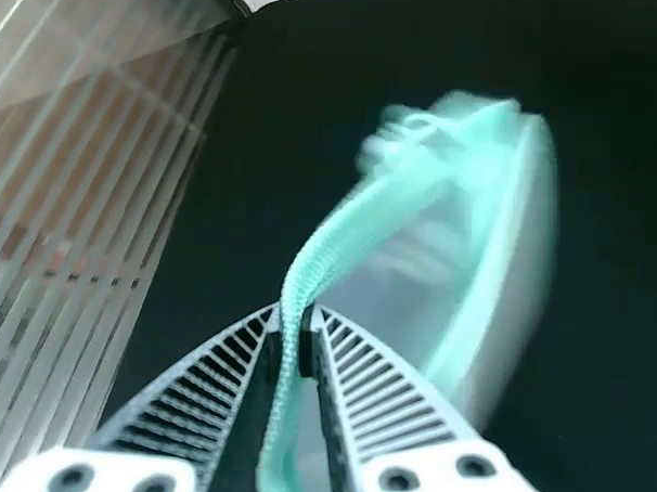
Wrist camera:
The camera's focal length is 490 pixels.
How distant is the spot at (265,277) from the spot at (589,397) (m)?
Approximately 0.291 m.
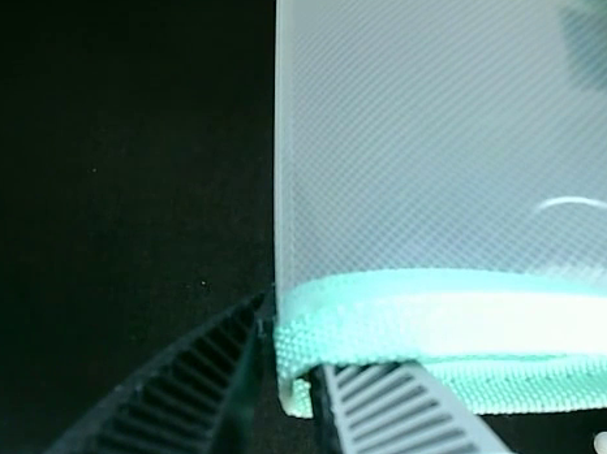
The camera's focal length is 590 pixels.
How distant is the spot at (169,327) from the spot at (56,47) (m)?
Approximately 0.125 m.
